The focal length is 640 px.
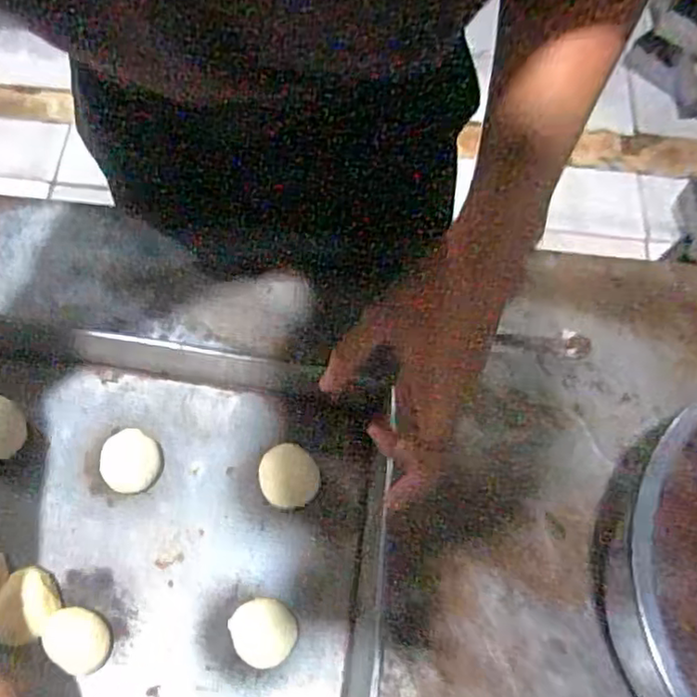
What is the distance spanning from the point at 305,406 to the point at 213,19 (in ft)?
1.205

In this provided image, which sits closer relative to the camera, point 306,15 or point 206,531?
point 206,531

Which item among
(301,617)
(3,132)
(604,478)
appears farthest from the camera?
(3,132)

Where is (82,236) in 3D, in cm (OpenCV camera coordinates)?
(-28.5, -11.8, 65.1)

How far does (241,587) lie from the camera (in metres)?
0.509

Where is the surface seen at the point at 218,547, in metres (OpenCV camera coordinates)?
(-0.113, 0.173, 0.520)

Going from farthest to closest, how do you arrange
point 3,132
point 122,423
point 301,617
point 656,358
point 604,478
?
point 3,132, point 656,358, point 604,478, point 122,423, point 301,617

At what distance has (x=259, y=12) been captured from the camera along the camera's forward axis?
2.064 ft

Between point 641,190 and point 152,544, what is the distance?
5.708 ft

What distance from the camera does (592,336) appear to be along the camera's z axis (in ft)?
2.254

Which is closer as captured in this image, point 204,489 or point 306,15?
point 204,489

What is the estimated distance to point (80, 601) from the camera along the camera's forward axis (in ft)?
1.562

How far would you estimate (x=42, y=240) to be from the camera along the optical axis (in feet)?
2.103

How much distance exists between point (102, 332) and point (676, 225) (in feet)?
5.174

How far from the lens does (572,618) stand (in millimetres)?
549

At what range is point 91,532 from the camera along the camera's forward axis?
50.7 cm

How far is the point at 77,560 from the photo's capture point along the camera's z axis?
19.39 inches

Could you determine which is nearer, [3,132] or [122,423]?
[122,423]

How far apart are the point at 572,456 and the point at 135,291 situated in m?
0.444

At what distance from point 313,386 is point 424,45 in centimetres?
30.8

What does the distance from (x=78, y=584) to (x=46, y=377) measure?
19.9cm

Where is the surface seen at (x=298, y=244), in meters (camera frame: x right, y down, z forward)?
(-0.058, -0.100, 0.664)

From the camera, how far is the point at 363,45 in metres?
0.633
